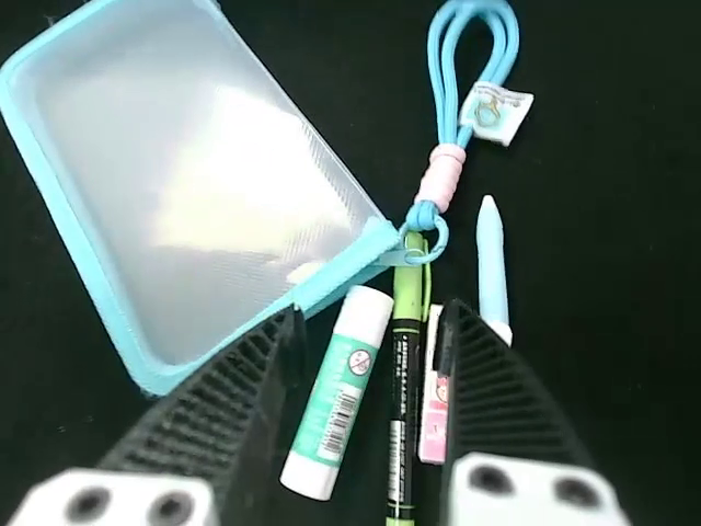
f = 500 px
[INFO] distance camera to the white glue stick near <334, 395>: 199 mm.
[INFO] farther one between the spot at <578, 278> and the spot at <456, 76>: The spot at <456, 76>.
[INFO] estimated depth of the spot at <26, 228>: 263 mm.
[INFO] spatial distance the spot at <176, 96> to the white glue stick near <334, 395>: 184 mm.
